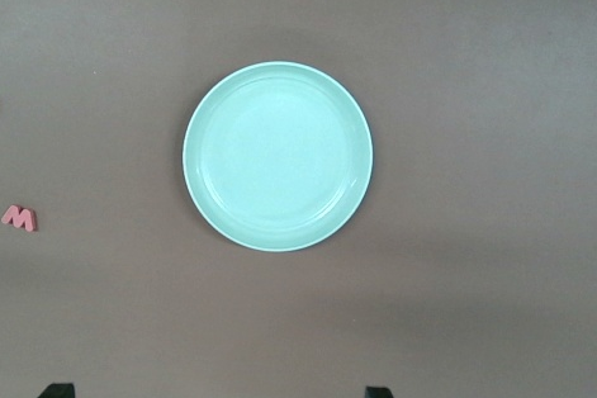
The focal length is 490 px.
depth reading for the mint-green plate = 531 mm
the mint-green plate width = 198 mm
